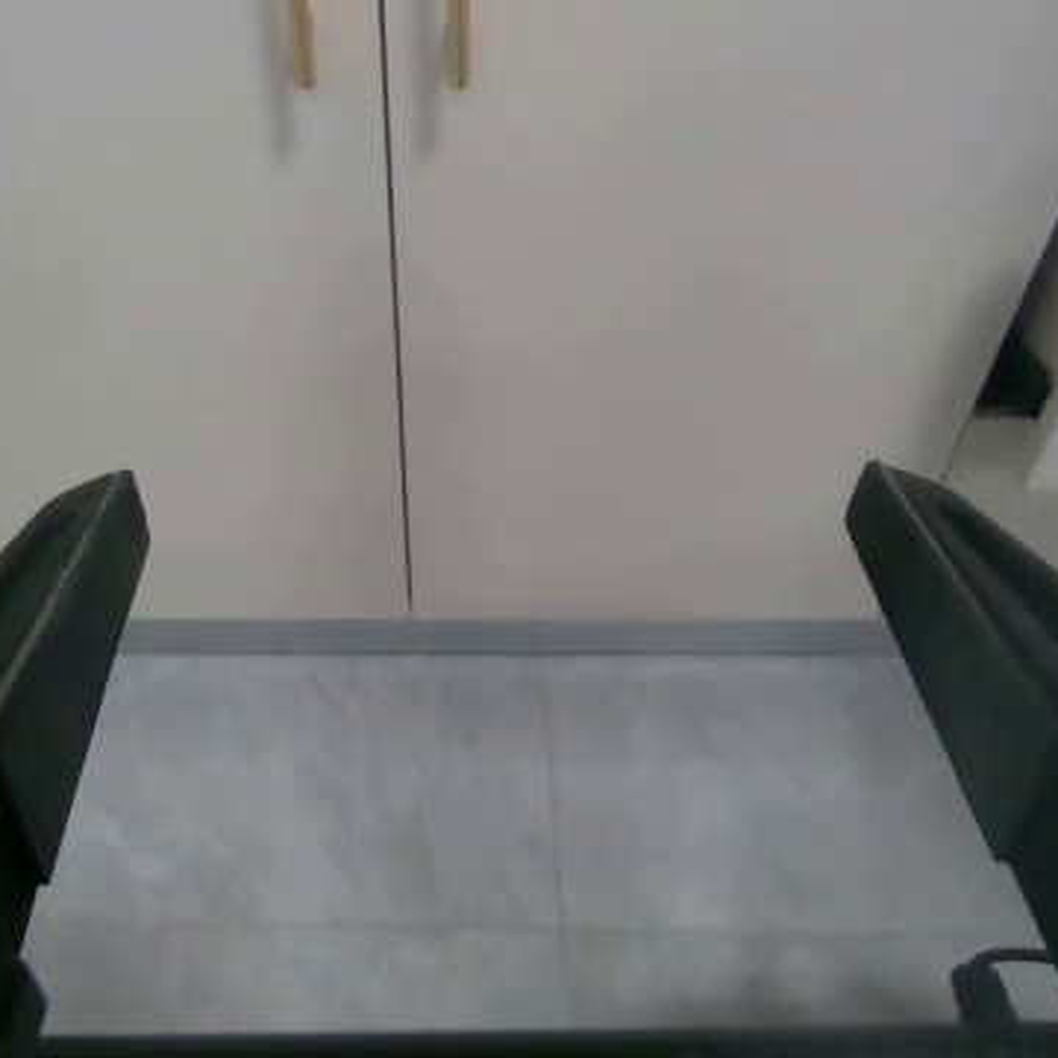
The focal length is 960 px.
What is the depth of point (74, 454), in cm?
64.7
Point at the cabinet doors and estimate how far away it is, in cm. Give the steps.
Location: (671, 265)
Edges: (401, 310), (1012, 310)
Apparent size = 1012 − 401 = 611 px
True size ≈ 36.8 cm
Distance = focal length × true size / apparent size = 960 × 36.8 / 611 = 57.8 cm
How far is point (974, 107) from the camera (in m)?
0.487
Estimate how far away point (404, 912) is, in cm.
72.4
